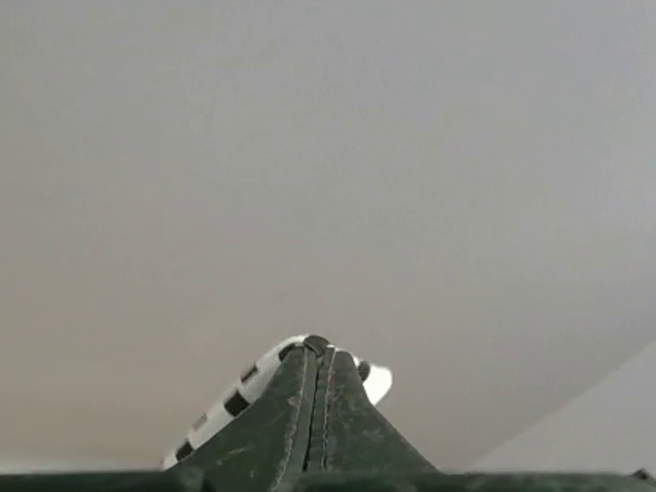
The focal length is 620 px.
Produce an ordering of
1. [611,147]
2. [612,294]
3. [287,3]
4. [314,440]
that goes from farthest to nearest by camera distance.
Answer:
[612,294] > [611,147] > [287,3] > [314,440]

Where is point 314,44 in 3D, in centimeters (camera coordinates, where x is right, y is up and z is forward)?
(-0.8, 11.7, 37.2)

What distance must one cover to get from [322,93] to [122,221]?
0.519 ft

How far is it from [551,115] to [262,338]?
302mm

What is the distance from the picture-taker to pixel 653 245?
0.628 metres

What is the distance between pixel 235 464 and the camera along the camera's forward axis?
0.077m

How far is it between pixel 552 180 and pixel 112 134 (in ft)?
1.132

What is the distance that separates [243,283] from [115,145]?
15.8 cm

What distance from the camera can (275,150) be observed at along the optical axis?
1.363ft

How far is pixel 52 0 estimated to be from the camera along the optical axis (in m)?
0.316

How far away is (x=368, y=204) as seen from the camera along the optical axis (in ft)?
1.552

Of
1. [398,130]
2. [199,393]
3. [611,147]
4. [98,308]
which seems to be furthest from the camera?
[199,393]

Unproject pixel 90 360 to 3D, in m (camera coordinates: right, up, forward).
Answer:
(-0.195, -0.094, 0.507)

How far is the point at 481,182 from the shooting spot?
1.612 feet

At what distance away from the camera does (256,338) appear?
1.799ft

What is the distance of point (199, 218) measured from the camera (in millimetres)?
436

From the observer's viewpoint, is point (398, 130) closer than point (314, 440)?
No

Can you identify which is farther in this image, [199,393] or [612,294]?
[612,294]

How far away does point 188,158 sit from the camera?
40.0 cm

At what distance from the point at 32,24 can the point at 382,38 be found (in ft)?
0.629

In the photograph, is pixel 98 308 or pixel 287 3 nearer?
pixel 287 3

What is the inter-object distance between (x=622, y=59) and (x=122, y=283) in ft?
1.303

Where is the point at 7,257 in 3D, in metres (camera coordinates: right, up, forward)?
(-0.212, -0.008, 0.413)
